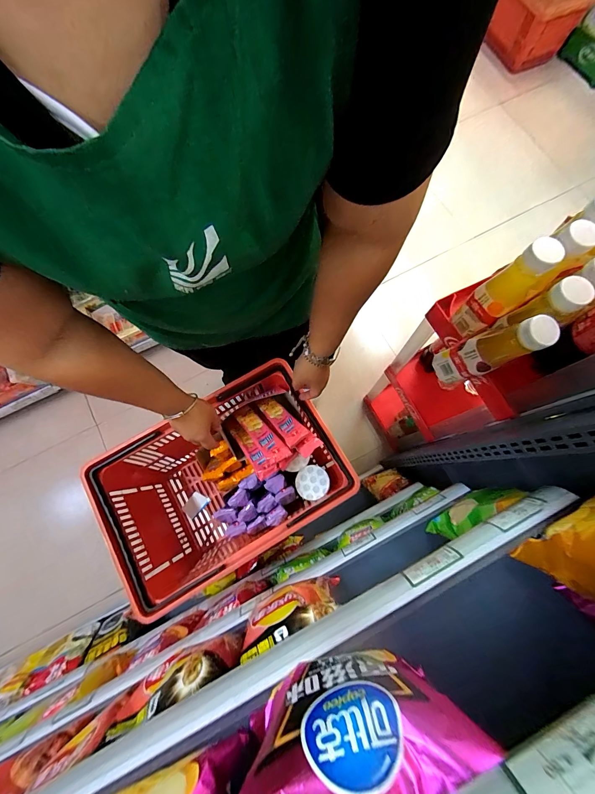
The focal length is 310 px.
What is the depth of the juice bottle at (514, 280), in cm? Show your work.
Edge pixels: (457, 331), (562, 245)
Real span ≈ 20.0 cm
Span in the image = √((562 − 457)² + (331 − 245)²) = 136 px
Depth = focal length × real span / span in the image = 310 × 20.0 / 136 = 45.6 cm
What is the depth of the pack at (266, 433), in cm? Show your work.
Edge pixels: (238, 410), (284, 460)
Real span ≈ 13.5 cm
Span in the image = √((284 − 238)² + (460 − 410)²) = 68 px
Depth = focal length × real span / span in the image = 310 × 13.5 / 68 = 61.5 cm
